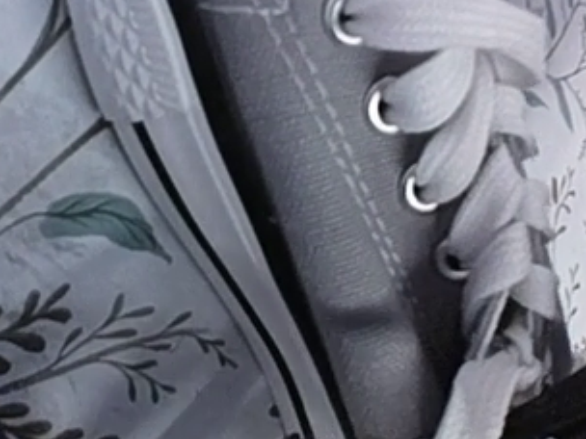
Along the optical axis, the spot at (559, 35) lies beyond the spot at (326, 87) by 19.0 centimeters.
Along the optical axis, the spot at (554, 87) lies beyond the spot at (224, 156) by 17.0 centimeters.
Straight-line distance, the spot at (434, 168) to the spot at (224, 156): 3.4 centimeters.
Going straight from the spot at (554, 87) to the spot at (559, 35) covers 3.3 centimeters.
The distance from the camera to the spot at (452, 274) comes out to 11.2 centimeters.
